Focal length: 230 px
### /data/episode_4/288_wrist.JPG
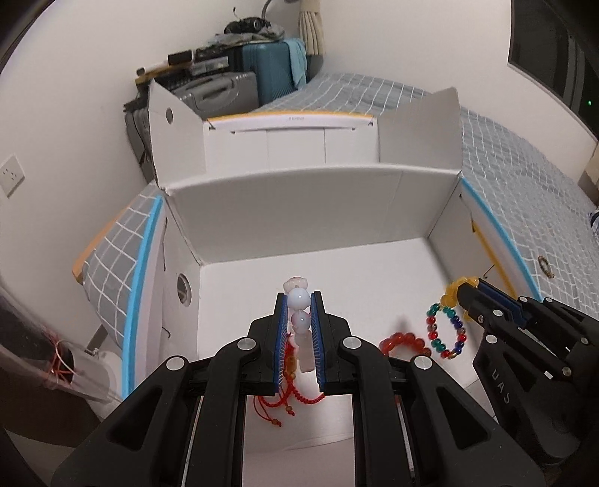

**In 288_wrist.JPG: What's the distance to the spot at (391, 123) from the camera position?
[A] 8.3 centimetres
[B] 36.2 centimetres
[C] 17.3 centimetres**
[B] 36.2 centimetres

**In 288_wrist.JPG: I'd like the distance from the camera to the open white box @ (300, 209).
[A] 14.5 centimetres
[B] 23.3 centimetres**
[B] 23.3 centimetres

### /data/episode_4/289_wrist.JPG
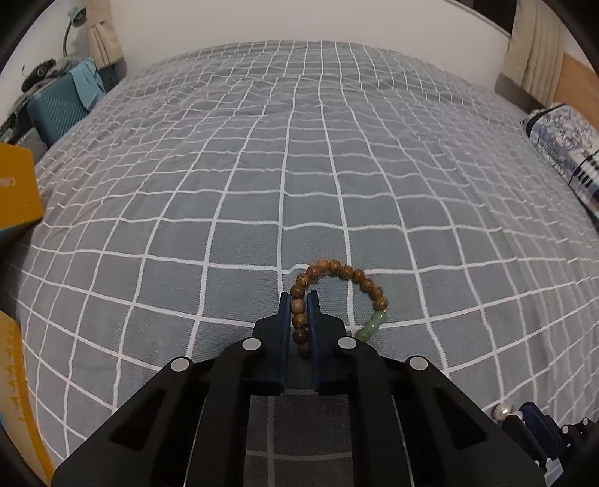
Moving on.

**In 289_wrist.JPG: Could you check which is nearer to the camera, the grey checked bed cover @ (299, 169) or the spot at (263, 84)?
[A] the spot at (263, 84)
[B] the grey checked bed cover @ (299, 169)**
[B] the grey checked bed cover @ (299, 169)

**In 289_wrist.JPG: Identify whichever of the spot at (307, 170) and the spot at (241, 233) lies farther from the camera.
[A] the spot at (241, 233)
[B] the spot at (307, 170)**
[B] the spot at (307, 170)

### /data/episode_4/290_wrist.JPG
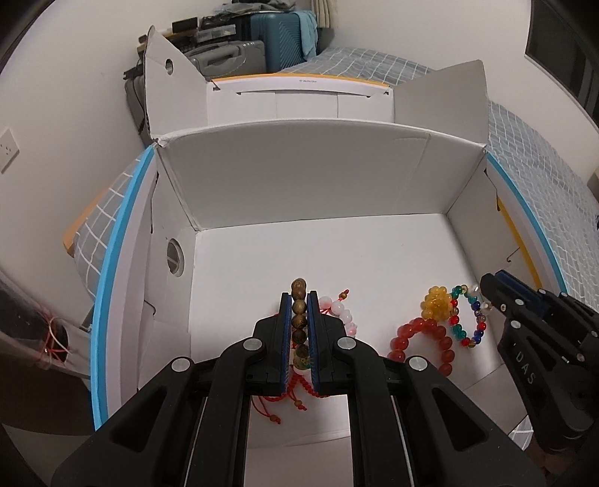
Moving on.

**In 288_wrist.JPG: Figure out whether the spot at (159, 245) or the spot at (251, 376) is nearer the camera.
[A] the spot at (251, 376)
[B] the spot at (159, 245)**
[A] the spot at (251, 376)

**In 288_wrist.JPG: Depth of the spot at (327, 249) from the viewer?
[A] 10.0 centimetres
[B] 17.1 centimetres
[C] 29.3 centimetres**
[C] 29.3 centimetres

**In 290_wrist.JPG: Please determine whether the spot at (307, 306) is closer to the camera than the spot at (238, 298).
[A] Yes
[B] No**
[A] Yes

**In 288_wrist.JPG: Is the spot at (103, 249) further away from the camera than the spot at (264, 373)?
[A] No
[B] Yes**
[B] Yes

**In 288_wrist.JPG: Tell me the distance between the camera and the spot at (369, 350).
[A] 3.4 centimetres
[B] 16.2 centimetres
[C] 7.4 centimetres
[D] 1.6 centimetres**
[C] 7.4 centimetres

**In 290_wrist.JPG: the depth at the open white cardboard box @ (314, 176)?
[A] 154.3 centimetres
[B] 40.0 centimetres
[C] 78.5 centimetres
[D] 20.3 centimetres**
[D] 20.3 centimetres

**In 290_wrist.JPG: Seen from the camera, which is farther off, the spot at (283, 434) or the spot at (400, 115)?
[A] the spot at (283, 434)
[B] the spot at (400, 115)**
[B] the spot at (400, 115)

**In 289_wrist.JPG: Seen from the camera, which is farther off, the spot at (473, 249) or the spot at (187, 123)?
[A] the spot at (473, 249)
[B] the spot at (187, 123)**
[B] the spot at (187, 123)

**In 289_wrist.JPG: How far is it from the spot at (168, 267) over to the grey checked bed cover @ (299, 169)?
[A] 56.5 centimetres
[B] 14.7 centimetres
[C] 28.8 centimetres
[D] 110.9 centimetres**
[B] 14.7 centimetres

